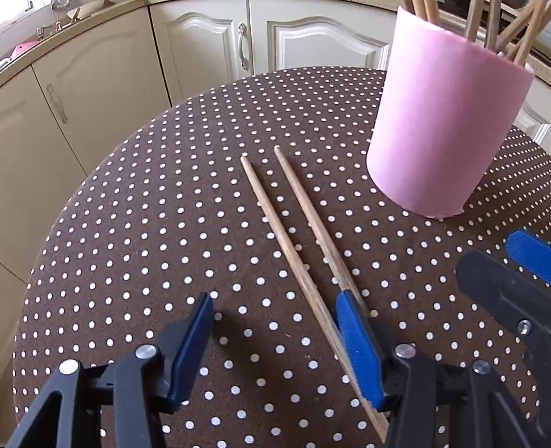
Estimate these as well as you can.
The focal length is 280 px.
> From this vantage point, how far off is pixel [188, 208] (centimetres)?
16.1 cm
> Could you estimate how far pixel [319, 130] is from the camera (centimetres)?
20.5 cm
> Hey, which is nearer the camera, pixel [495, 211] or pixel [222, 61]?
pixel [495, 211]
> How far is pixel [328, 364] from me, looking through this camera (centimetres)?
10.8 cm
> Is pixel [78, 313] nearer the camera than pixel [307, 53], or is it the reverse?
pixel [78, 313]
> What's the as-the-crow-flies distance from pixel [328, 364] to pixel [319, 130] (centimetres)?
16.7 cm
